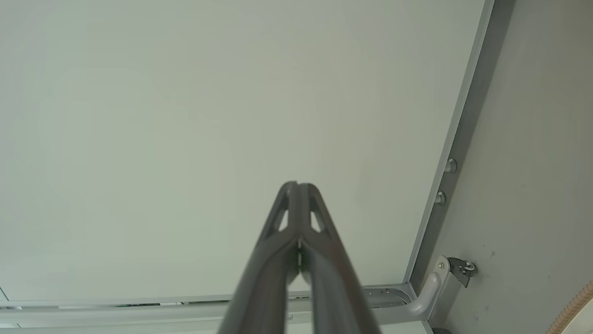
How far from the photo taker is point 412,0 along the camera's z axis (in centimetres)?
57.2

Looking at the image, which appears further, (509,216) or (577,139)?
(509,216)

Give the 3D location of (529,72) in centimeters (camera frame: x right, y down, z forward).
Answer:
(43.8, -17.8, 58.2)

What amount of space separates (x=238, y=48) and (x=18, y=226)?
65.9 centimetres

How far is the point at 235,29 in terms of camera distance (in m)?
0.565

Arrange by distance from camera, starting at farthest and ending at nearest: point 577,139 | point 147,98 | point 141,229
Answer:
point 141,229, point 147,98, point 577,139

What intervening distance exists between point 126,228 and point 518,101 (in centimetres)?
89.8

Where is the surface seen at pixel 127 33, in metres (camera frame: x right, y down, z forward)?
(-0.302, -0.240, 0.541)

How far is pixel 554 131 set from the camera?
533 millimetres

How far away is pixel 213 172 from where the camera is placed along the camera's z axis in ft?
2.282

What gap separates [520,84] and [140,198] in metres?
0.833

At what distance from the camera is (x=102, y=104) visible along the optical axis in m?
0.592

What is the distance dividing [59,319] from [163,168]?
0.504 m

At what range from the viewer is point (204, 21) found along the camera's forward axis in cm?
55.2

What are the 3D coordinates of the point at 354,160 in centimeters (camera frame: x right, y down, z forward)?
(13.6, -1.6, 72.6)

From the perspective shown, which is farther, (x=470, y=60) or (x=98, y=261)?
(x=98, y=261)

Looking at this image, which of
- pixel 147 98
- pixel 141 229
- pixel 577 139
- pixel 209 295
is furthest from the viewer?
pixel 209 295

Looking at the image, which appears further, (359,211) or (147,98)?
(359,211)

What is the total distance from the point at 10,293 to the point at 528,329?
1.231m

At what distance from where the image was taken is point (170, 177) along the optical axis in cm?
68.6

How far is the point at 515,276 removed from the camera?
2.038 ft

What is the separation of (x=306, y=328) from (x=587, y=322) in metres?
0.586

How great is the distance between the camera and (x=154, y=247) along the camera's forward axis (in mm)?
774
